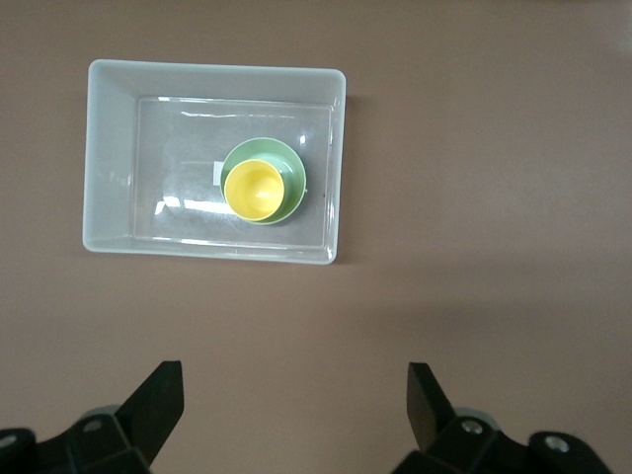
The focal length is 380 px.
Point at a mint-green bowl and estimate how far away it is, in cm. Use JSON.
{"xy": [271, 150], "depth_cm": 55.5}
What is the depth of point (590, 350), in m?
0.573
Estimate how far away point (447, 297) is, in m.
0.573
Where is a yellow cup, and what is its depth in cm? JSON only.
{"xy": [253, 188], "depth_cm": 51.0}
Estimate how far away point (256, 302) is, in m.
0.576
